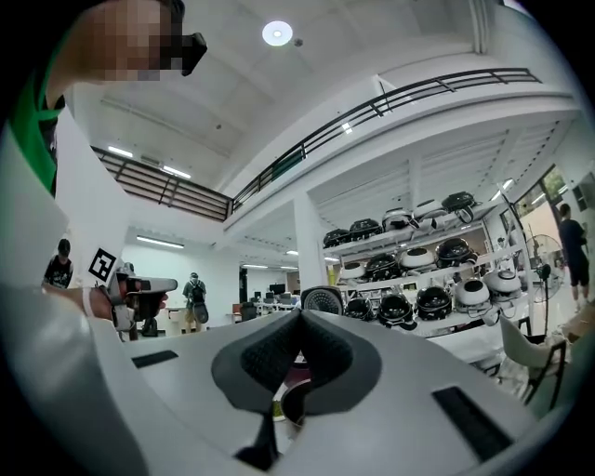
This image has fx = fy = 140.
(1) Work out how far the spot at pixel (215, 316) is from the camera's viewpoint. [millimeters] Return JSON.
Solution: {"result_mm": 3670}
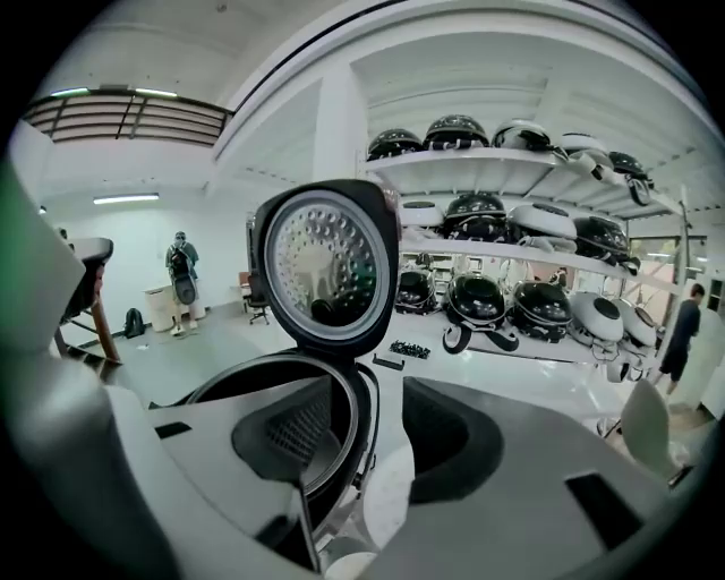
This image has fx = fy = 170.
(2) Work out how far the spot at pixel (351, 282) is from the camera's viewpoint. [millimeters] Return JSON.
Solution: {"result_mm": 247}
